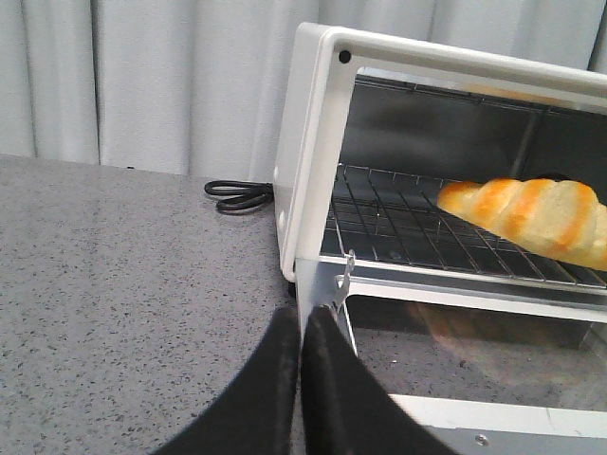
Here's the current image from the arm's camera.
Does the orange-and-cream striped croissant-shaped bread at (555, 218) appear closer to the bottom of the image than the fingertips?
no
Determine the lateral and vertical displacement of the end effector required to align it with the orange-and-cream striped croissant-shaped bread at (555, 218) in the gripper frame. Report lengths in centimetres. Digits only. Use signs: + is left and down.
-17.8, 5.0
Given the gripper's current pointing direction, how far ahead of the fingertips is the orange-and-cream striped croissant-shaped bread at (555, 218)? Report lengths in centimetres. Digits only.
20.6
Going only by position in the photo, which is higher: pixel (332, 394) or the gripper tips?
the gripper tips
